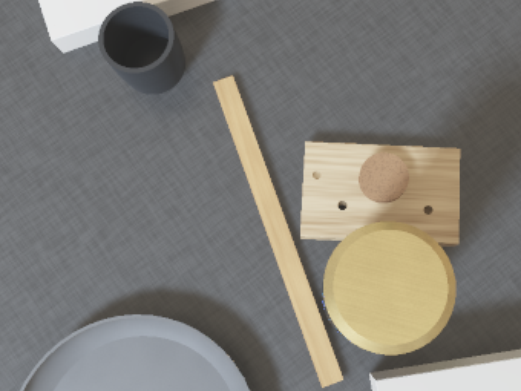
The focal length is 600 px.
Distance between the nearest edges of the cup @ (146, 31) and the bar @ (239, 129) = 21 millimetres
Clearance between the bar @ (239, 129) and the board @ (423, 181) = 5 millimetres
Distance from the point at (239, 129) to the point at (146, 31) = 90 millimetres
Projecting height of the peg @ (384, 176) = 8 millimetres
